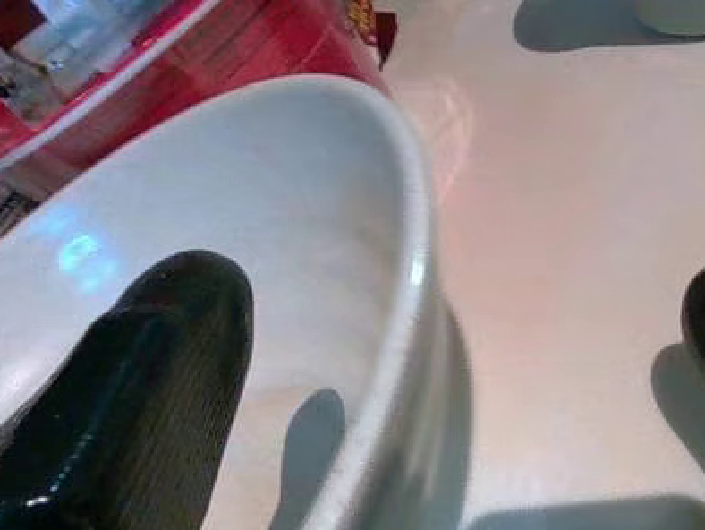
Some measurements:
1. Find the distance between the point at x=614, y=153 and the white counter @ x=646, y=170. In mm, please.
About 14 mm apart.
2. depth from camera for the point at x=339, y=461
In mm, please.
Estimated at 74 mm.
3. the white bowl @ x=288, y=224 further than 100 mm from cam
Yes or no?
Yes
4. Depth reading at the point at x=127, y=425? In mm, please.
Around 68 mm.
